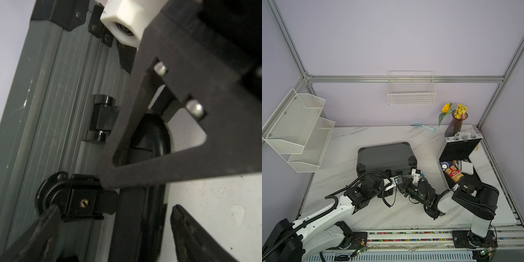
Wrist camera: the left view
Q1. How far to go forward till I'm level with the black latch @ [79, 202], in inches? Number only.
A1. 0.4

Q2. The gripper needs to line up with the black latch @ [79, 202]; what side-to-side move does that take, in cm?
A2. left 2.9

